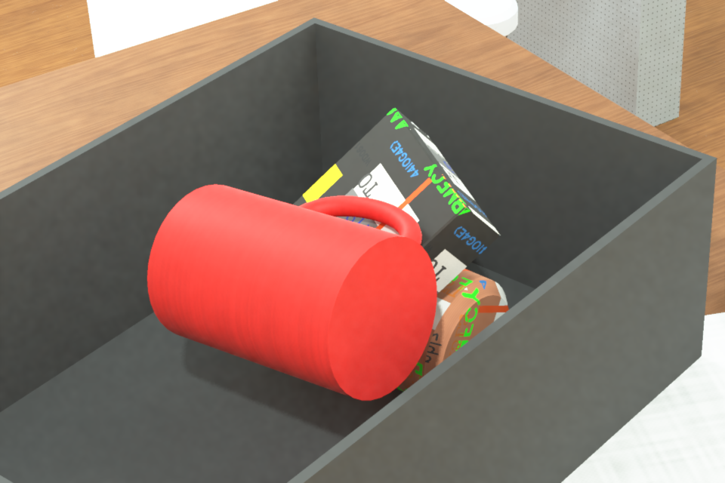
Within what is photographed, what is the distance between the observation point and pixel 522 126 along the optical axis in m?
1.01

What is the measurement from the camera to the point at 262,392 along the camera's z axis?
3.234 feet

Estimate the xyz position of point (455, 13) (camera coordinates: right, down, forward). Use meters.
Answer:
(0.065, -0.160, 1.350)

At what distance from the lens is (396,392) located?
0.98 metres

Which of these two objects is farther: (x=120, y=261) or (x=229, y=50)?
(x=229, y=50)

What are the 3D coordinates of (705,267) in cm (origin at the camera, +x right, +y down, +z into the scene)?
(17.3, 1.3, 97.1)

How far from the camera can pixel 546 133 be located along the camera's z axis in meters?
1.00

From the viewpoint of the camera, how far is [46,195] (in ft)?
3.13

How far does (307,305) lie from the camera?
81.8 cm

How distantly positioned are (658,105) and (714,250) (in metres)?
1.61

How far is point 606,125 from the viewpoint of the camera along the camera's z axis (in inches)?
38.14

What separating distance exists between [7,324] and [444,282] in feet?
0.73

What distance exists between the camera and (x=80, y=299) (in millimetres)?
999

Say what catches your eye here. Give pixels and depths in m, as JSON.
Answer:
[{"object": "mug", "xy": [297, 286], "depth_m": 0.823}]

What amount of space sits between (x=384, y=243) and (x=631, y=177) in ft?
0.64

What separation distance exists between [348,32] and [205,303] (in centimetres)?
26.0

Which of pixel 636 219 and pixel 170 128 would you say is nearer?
pixel 636 219

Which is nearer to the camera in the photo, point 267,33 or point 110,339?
point 110,339
